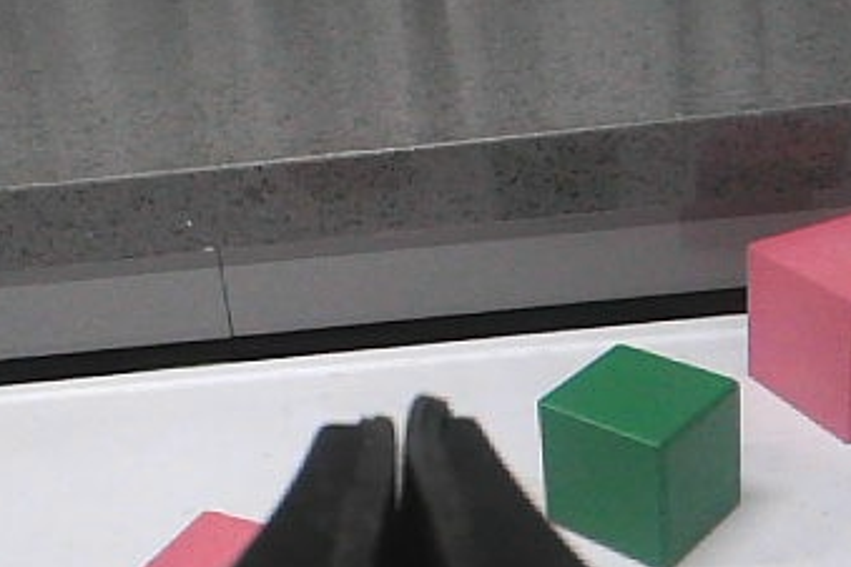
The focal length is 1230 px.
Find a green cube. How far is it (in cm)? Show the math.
Position in the image: (641, 427)
Edges: (541, 422), (739, 488)
Apparent size = sqrt((739 - 541)^2 + (488 - 422)^2) = 209 px
Actual size: about 7.2 cm
Depth = focal length * actual size / apparent size = 1230 * 7.2 / 209 = 42.4 cm
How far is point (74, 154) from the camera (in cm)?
57.3
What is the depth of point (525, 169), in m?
0.530
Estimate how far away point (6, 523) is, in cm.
47.2
